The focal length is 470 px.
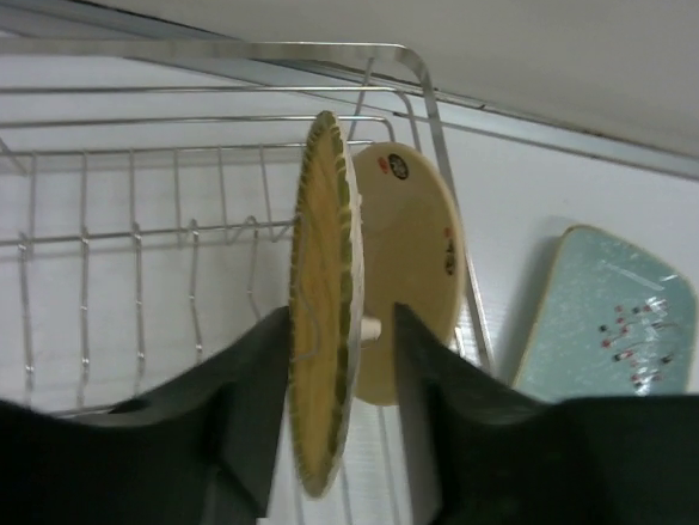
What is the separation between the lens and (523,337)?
0.37 m

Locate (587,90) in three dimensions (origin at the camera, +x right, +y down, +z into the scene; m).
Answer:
(0.211, -0.153, 0.409)

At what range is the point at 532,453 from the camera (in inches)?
1.51

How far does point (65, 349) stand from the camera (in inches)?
12.20

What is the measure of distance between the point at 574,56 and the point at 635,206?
0.15 meters

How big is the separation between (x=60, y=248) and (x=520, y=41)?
1.232 feet

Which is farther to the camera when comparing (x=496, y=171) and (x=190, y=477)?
(x=496, y=171)

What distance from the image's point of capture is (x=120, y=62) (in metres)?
0.37

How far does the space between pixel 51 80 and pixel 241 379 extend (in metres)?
0.38

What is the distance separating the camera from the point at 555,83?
0.41m

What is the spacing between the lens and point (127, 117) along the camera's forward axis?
0.36 metres

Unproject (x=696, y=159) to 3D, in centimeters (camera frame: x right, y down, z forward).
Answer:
(35.7, -10.6, 47.3)

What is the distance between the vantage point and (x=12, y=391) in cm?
29.7

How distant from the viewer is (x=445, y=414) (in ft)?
0.22

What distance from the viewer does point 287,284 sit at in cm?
34.9

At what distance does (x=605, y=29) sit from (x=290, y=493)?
1.325 feet

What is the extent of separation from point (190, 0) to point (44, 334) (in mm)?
266

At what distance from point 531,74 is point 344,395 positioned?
14.39 inches

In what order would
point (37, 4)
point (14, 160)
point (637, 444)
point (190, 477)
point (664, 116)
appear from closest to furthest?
point (637, 444), point (190, 477), point (14, 160), point (37, 4), point (664, 116)

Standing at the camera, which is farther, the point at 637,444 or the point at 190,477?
the point at 190,477

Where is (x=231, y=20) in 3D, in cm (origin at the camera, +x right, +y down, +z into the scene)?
(-9.5, -19.5, 37.7)

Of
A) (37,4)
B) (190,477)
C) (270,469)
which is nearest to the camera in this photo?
(190,477)

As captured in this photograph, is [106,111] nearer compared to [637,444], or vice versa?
[637,444]
